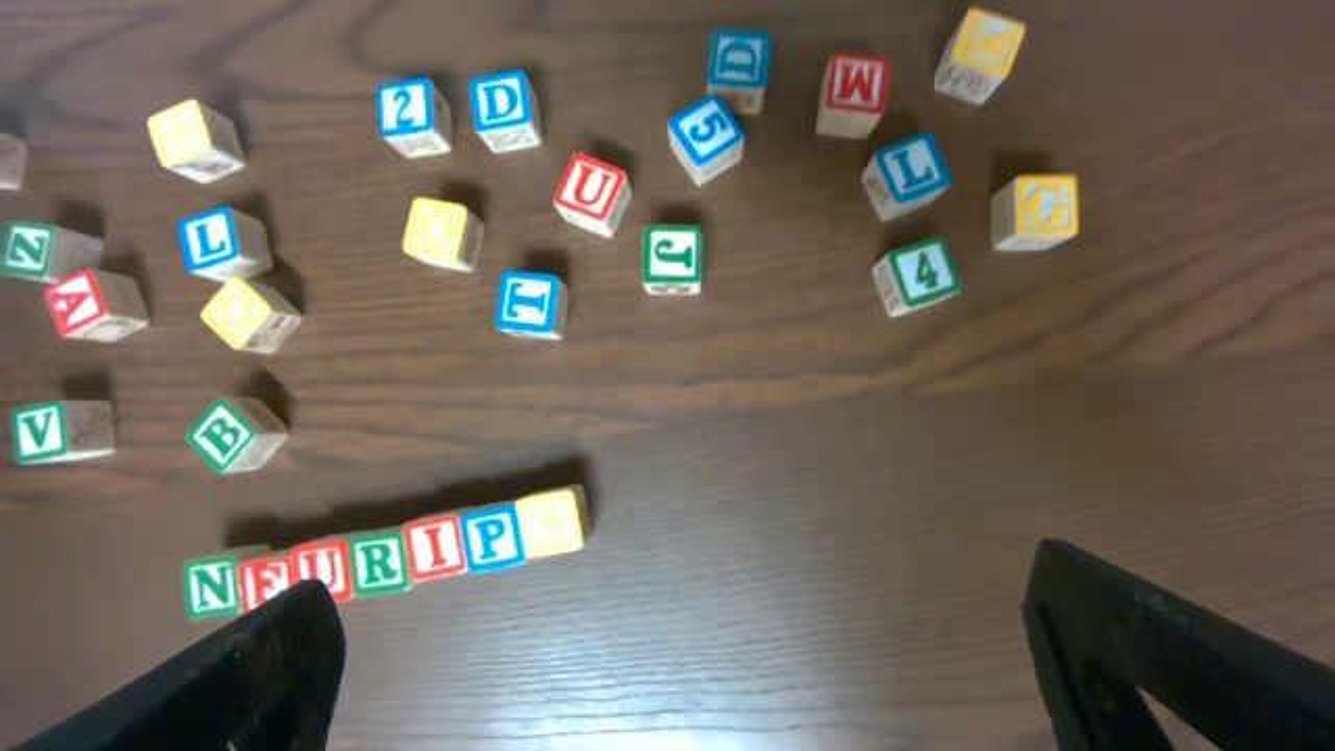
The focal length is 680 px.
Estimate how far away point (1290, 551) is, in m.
0.345
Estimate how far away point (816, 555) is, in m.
0.360
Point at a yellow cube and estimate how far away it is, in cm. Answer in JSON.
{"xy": [553, 512], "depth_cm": 34.0}
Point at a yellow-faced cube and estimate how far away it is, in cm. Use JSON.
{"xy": [443, 236], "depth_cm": 35.5}
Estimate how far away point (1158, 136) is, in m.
0.366
